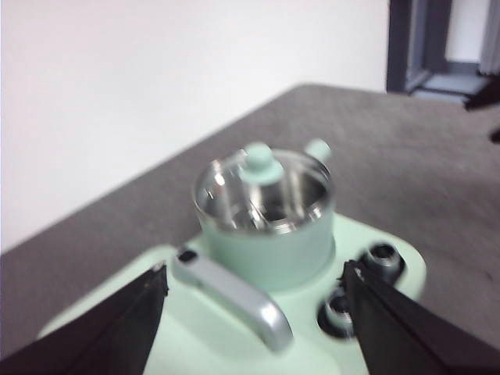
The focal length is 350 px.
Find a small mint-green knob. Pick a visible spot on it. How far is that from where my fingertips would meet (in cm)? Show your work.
Where the fingertips would meet: at (258, 273), depth ~ 12.3 cm
Small mint-green knob: at (262, 169), depth ~ 37.6 cm
Forward = object depth - fingertip depth = 37.6 - 12.3 = 25.3 cm
Right of the fingertips ~ 0.7 cm
Down from the fingertips ~ -4.9 cm
Straight-line distance = sqrt(forward**2 + right**2 + down**2) = sqrt(25.3**2 + 0.7**2 + (-4.9)**2) = 25.8 cm
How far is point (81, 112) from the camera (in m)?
0.630
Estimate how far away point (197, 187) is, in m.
0.399
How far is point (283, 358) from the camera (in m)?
0.287
